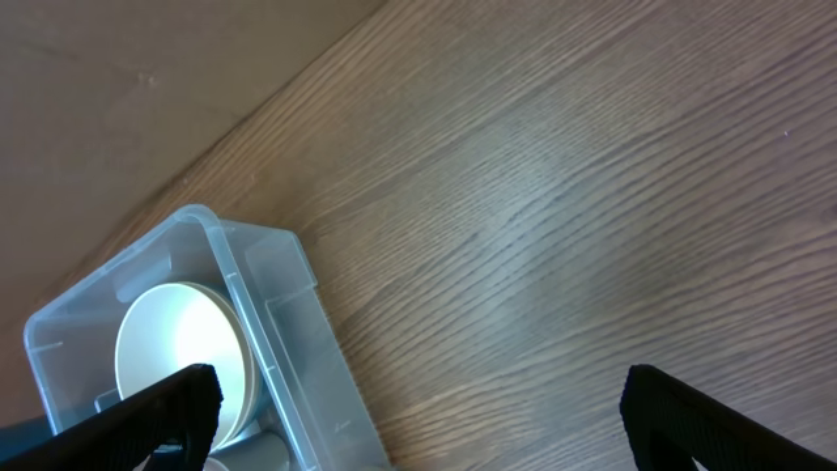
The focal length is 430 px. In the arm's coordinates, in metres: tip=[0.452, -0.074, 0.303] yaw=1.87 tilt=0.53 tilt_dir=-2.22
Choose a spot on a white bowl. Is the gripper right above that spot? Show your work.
White bowl: pixel (181, 331)
Going straight down, the gripper lands at: (526, 270)
Offset right in the picture ≈ -0.345 m
Offset up in the picture ≈ -0.069 m
Picture right, in the arm's axes = (cos(yaw), sin(yaw)) = (cos(1.87), sin(1.87)) = (-0.295, 0.956)
Picture up, in the arm's axes = (-sin(yaw), cos(yaw)) = (-0.956, -0.295)
Move = offset right * picture right + offset up * picture up = -0.345 * (-0.295, 0.956) + (-0.069) * (-0.956, -0.295) = (0.168, -0.309) m
Goal = tip + move = (0.452, -0.074) + (0.168, -0.309) = (0.620, -0.383) m
Distance to move = sqrt(0.168^2 + (-0.309)^2) = 0.352 m
Lined up (within 0.02 m)? 0.352 >= 0.02, so no
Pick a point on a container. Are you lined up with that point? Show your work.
Container: pixel (233, 242)
Going straight down, the gripper lands at: (526, 270)
Offset right in the picture ≈ -0.228 m
Offset up in the picture ≈ 0.026 m
Picture right, in the arm's axes = (cos(yaw), sin(yaw)) = (cos(1.87), sin(1.87)) = (-0.295, 0.956)
Picture up, in the arm's axes = (-sin(yaw), cos(yaw)) = (-0.956, -0.295)
Move = offset right * picture right + offset up * picture up = -0.228 * (-0.295, 0.956) + 0.026 * (-0.956, -0.295) = (0.042, -0.226) m
Goal = tip + move = (0.452, -0.074) + (0.042, -0.226) = (0.494, -0.300) m
Distance to move = sqrt(0.042^2 + (-0.226)^2) = 0.230 m
Lined up (within 0.02 m)? 0.230 >= 0.02, so no
